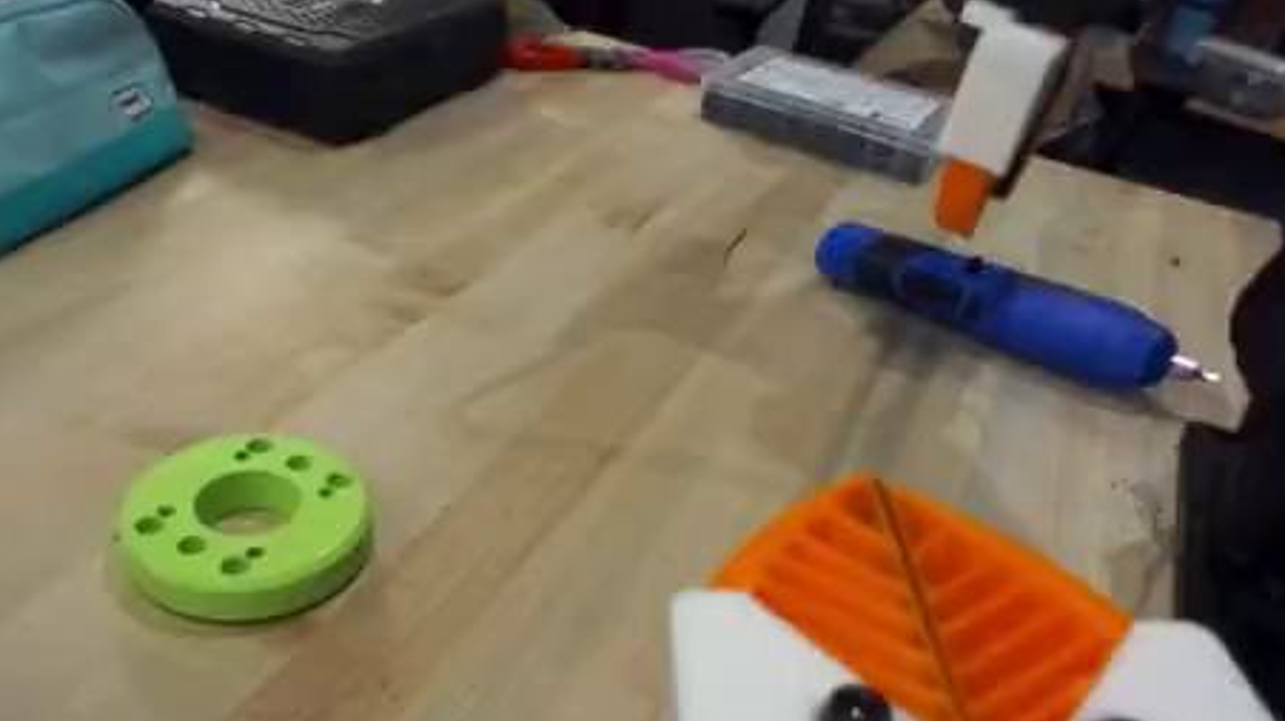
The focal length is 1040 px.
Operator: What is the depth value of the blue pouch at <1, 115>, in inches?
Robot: It's roughly 21.0 inches from the lens.
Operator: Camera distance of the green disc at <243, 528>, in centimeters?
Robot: Somewhere near 40.0 centimeters.
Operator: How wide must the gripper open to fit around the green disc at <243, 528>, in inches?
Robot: It measures about 3.4 inches.
